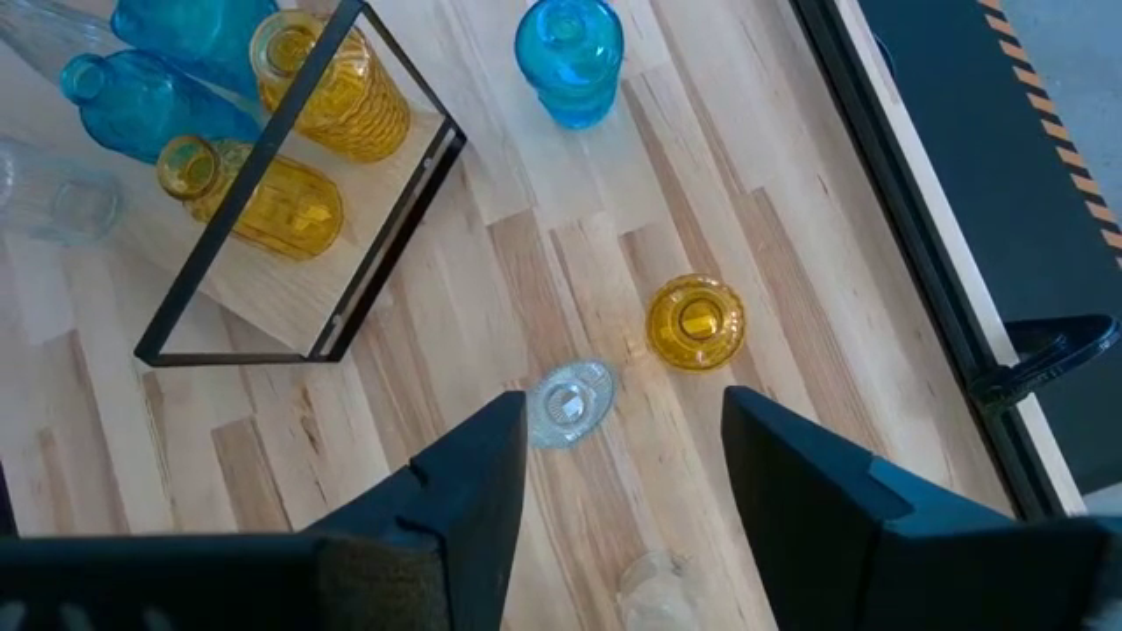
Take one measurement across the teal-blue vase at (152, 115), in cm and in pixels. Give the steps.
Physical size ≈ 5.8 cm
Opposite edges: (128, 155), (178, 73)
Apparent size = √((178 − 128)² + (155 − 73)²) = 96 px
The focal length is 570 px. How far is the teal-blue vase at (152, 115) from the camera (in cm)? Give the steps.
Distance from the camera = focal length × physical size ÷ apparent size = 570 × 5.8 ÷ 96 = 34.4 cm
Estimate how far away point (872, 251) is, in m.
0.41
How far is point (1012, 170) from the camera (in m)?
1.19
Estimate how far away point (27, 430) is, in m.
0.47
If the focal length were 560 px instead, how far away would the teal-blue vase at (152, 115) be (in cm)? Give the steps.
Distance from the camera = focal length × physical size ÷ apparent size = 560 × 5.8 ÷ 96 = 33.8 cm
